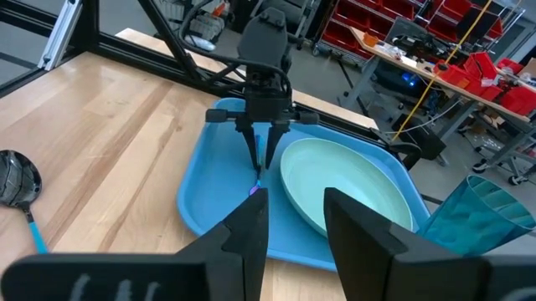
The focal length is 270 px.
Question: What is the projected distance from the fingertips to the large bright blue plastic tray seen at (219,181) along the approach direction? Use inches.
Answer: Approx. 10.4 in.

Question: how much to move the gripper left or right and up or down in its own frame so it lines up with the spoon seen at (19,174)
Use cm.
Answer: 26.1 cm to the left, 6.1 cm down.

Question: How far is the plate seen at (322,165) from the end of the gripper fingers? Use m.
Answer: Approx. 0.417 m.

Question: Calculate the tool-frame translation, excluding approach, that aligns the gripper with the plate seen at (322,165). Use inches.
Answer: 3.6 in to the right, 6.0 in down.

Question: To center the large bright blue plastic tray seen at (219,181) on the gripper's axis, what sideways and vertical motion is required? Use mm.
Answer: 84 mm to the left, 125 mm down.

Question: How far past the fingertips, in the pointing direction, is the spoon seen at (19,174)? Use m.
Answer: Approx. 0.148 m.

